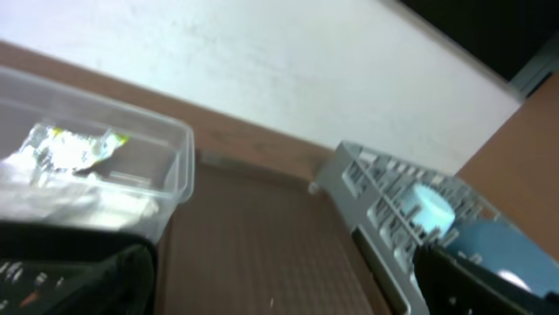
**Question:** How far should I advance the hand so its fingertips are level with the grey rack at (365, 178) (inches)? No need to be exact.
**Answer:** 14 in ahead.

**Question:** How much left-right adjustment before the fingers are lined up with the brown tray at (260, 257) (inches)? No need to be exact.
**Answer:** Maybe 1 in left.

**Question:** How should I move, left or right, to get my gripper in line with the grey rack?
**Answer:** That's right.

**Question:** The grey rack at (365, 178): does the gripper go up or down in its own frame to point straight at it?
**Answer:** The gripper should go down.

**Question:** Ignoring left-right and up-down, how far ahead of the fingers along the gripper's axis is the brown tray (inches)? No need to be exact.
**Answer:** Around 8 in to go.

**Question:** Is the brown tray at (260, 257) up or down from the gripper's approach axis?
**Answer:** Go down.

